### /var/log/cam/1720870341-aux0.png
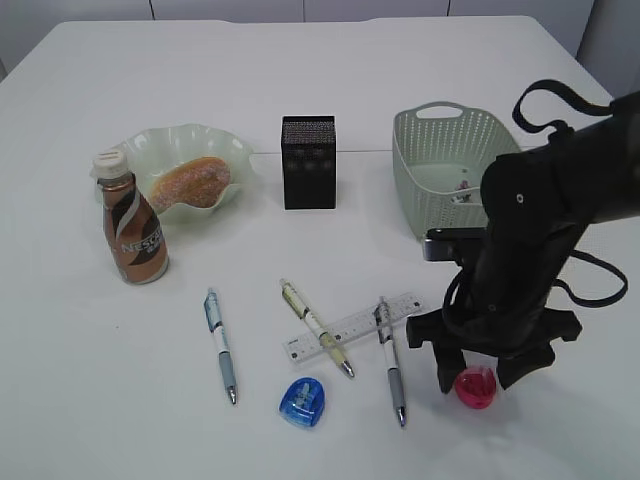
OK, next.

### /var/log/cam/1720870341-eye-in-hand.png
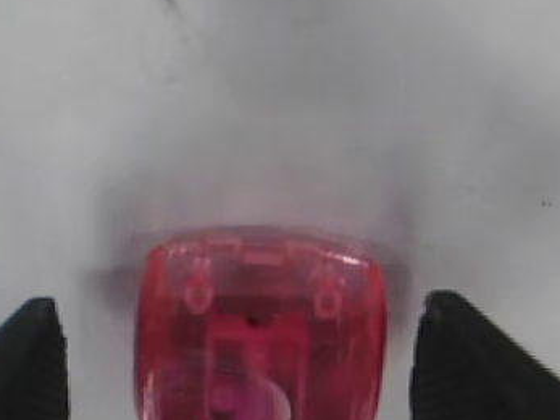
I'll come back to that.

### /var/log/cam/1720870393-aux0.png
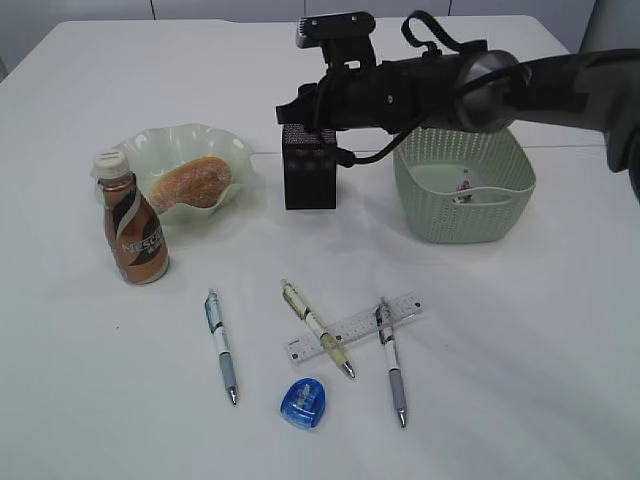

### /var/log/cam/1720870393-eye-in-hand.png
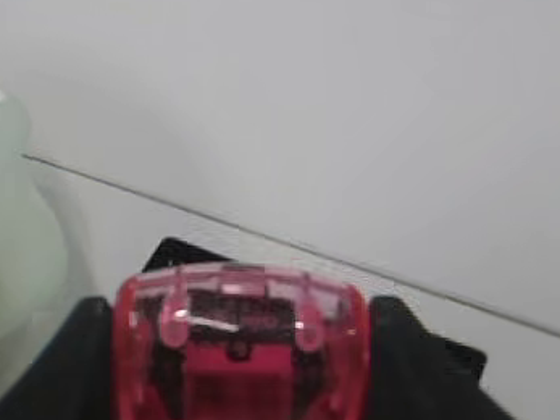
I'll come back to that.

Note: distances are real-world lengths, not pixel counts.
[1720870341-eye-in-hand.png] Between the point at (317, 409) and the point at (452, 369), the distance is 0.025 m.
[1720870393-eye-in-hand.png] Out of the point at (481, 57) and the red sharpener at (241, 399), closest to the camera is the red sharpener at (241, 399).
